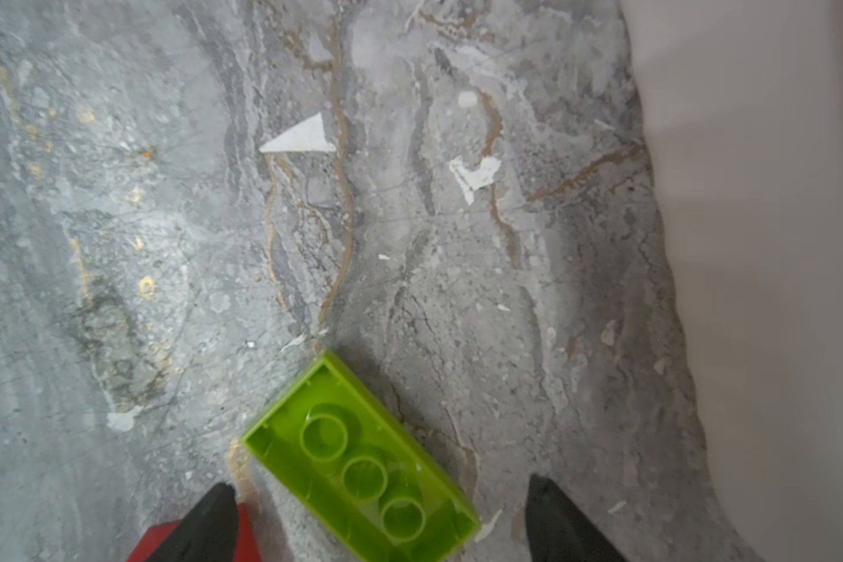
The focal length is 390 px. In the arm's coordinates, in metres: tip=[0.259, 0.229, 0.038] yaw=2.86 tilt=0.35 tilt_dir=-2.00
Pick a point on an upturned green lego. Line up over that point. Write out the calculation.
Upturned green lego: at (360, 474)
Where the gripper would land: (384, 471)
Offset right in the picture ≈ -0.007 m
Offset up in the picture ≈ -0.001 m
Picture right, in the arm's axes = (cos(yaw), sin(yaw)) = (cos(2.86), sin(2.86)) = (-0.961, 0.278)
Picture up, in the arm's axes = (-sin(yaw), cos(yaw)) = (-0.278, -0.961)
Move = offset right · picture right + offset up · picture up = -0.007 · (-0.961, 0.278) + (-0.001) · (-0.278, -0.961) = (0.007, -0.001) m
New position = tip + move = (0.259, 0.229) + (0.007, -0.001) = (0.266, 0.228) m
Length of the move = √(0.007² + (-0.001)²) = 0.007 m
Lined up before the move (within 0.02 m)? 0.007 < 0.02, so yes
